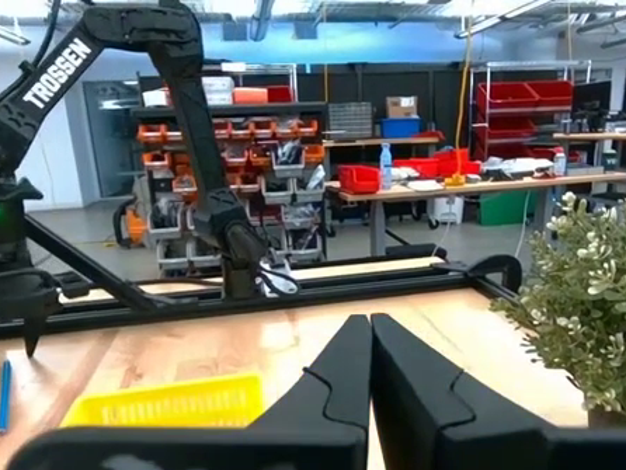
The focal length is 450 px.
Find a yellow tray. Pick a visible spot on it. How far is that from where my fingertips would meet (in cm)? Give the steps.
Where the fingertips would meet: at (368, 332), depth ≈ 10.9 cm
Yellow tray: at (216, 401), depth ≈ 38.3 cm
Forward = object depth − fingertip depth = 38.3 − 10.9 = 27.4 cm
Right of the fingertips ≈ -10.1 cm
Down from the fingertips ≈ 10.6 cm
Total distance = √(forward² + right² + down²) = √(27.4² + (-10.1)² + 10.6²) = 31.1 cm
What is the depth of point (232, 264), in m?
0.662
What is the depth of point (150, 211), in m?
2.230
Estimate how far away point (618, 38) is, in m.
4.959
